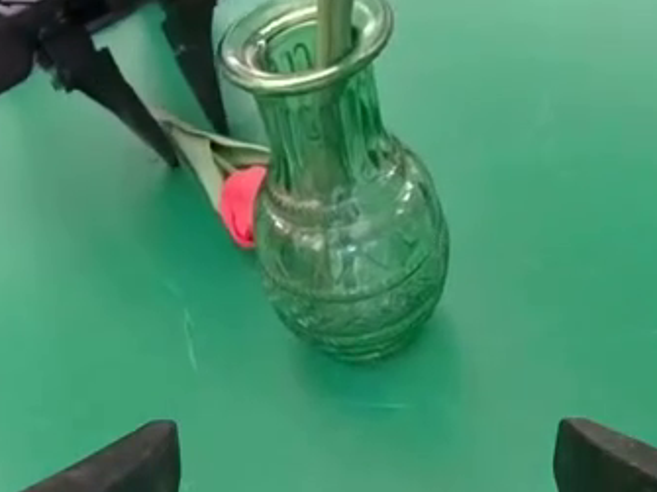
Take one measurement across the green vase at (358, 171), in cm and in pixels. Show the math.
True span ≈ 5.5 cm
Opposite edges: (260, 196), (416, 157)
Apparent span = √((416 − 260)² + (196 − 157)²) = 161 px
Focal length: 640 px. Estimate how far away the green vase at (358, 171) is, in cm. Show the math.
Depth = focal length × true span / apparent span = 640 × 5.5 / 161 = 21.9 cm
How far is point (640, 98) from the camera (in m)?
0.324
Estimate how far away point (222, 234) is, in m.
0.333
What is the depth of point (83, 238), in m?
0.358
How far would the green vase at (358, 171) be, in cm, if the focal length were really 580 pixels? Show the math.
Depth = focal length × true span / apparent span = 580 × 5.5 / 161 = 19.8 cm
